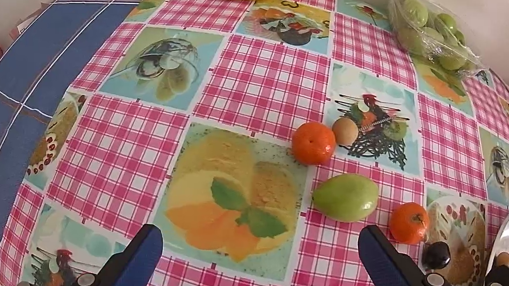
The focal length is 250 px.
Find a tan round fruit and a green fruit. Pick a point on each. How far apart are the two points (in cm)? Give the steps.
Tan round fruit: at (345, 129), depth ≈ 22.0 cm
Green fruit: at (347, 196), depth ≈ 17.9 cm
Difference across the image ≈ 5.6 cm
Depth difference = 22.0 − 17.9 = 4.1 cm
Total distance = √(difference across the image² + depth difference²) = √(5.6² + 4.1²) = 6.9 cm
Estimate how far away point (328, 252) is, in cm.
19.3
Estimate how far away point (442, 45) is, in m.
0.260
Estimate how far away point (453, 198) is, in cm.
22.0
